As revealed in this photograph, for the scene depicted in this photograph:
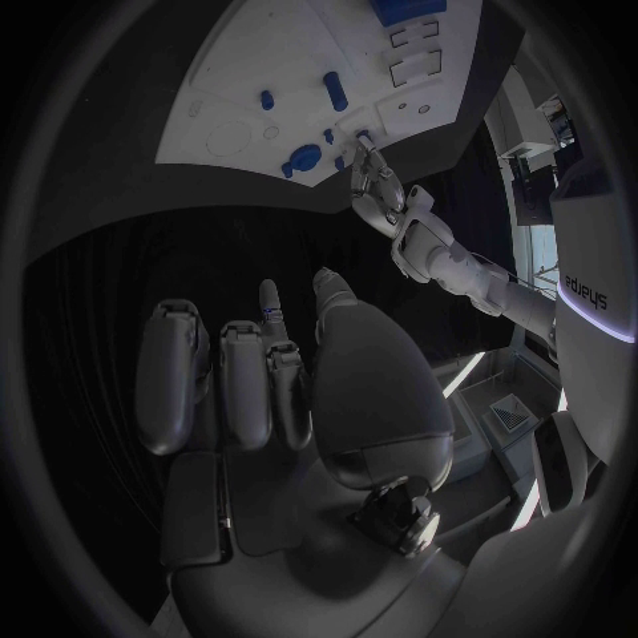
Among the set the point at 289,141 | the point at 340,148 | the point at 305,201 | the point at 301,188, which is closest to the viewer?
the point at 289,141

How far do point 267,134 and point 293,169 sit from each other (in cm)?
13.0

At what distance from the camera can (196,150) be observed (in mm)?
167

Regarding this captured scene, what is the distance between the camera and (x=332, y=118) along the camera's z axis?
0.695ft

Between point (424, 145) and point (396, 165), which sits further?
point (396, 165)

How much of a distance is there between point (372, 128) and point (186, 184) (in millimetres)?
335

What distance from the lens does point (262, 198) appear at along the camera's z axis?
1.347 feet

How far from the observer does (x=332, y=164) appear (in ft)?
1.17

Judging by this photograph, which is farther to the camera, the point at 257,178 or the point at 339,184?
the point at 339,184

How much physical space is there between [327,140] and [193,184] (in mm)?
238

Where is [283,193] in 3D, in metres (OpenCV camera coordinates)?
(-0.084, -0.267, 0.429)

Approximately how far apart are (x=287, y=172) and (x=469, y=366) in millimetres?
2163

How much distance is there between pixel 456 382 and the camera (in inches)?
56.74

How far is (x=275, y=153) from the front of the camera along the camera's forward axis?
0.26 m

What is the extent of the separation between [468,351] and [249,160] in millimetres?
1653

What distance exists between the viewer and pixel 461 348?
1.10m

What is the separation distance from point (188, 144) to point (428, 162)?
65.9 cm

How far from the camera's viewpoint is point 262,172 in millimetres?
295

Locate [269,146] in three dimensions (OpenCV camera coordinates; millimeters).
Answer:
(-74, -221, 232)

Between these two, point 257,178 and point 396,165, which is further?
point 396,165

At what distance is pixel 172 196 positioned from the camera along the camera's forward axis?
0.23 m

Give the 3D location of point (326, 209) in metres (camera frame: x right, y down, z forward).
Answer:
(0.048, -0.374, 0.713)

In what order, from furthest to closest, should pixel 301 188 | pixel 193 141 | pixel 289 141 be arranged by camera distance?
pixel 301 188, pixel 289 141, pixel 193 141
